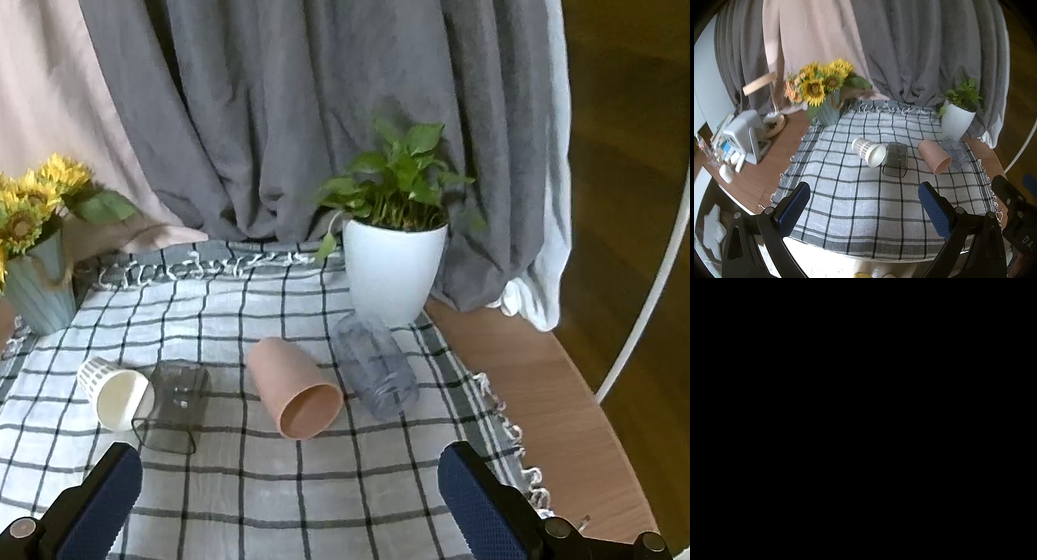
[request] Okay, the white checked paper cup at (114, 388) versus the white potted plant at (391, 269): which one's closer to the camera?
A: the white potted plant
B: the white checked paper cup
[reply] B
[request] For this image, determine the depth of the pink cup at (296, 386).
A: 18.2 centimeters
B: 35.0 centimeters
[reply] B
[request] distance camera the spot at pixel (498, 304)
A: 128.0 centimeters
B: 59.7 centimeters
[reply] B
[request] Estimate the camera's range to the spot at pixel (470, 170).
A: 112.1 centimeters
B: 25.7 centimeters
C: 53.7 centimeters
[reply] C
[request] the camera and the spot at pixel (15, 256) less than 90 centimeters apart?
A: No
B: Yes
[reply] B
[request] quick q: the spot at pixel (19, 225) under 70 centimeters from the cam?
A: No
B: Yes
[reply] B
